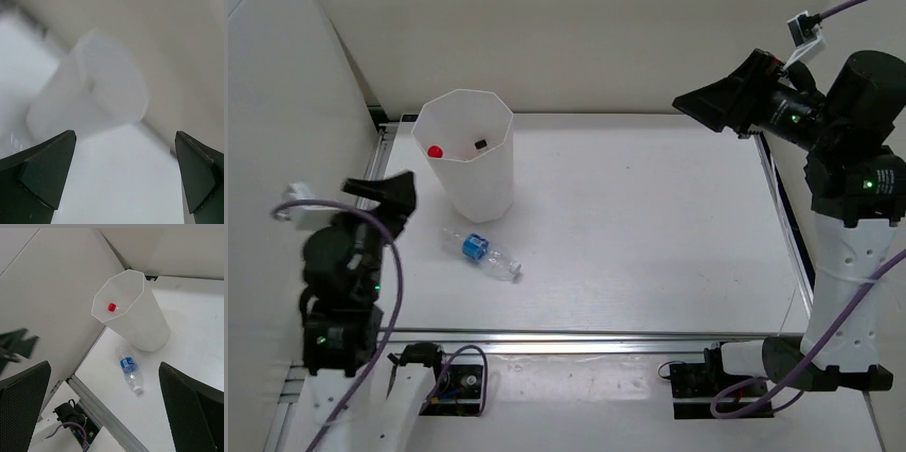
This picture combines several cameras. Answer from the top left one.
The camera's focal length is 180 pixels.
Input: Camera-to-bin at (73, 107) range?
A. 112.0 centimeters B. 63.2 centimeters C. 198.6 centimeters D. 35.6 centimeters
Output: D.
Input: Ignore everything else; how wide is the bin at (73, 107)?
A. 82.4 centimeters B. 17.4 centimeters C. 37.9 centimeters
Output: B.
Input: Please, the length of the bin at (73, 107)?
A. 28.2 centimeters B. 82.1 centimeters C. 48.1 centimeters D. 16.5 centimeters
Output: A.
